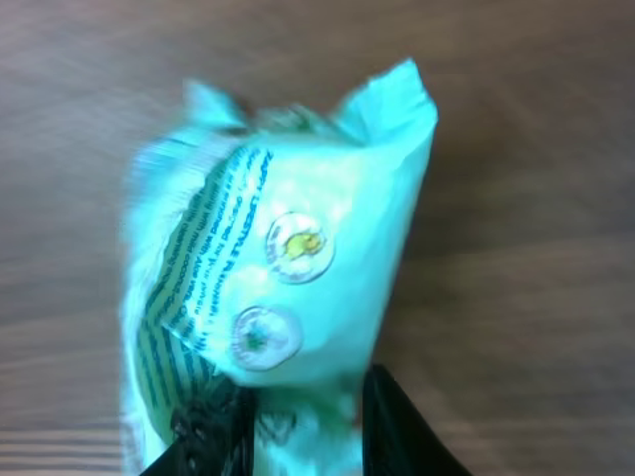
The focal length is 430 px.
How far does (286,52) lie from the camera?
0.390ft

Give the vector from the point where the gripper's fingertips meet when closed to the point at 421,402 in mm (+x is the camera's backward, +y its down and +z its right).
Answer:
(-30, 14, 33)

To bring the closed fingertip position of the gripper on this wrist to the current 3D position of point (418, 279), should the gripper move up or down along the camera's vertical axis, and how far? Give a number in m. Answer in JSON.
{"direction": "up", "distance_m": 0.022}

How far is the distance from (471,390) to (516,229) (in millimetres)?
47

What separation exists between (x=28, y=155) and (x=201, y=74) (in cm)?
6.4

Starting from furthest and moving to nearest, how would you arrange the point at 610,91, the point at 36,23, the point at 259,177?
the point at 36,23, the point at 610,91, the point at 259,177

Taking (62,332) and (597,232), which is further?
(62,332)

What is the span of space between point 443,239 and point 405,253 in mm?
11

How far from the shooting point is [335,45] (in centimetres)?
11.7

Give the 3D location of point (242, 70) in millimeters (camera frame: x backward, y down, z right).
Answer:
(-121, -48, -21)

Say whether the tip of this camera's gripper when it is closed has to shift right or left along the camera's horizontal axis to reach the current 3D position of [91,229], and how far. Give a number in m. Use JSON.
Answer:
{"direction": "left", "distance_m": 0.069}

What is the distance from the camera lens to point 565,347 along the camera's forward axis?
116mm

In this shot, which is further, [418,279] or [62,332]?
[62,332]

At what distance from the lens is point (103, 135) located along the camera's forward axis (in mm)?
131

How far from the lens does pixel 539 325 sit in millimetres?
117

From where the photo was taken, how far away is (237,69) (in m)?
0.122

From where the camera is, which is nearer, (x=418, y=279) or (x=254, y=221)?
(x=254, y=221)

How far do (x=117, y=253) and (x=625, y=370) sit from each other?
0.492 feet

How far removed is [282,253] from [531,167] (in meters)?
0.072

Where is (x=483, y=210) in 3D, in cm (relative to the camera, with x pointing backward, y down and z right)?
(-11.5, -0.7, 4.4)

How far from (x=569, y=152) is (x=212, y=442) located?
0.107 metres

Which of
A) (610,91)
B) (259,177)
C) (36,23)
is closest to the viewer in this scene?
(259,177)

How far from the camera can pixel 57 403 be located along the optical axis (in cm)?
14.5

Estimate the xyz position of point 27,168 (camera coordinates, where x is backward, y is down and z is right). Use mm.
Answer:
(-136, -23, -94)

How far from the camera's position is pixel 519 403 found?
0.394ft

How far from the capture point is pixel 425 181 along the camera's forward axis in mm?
117

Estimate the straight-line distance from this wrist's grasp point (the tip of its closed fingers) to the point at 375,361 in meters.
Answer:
0.036
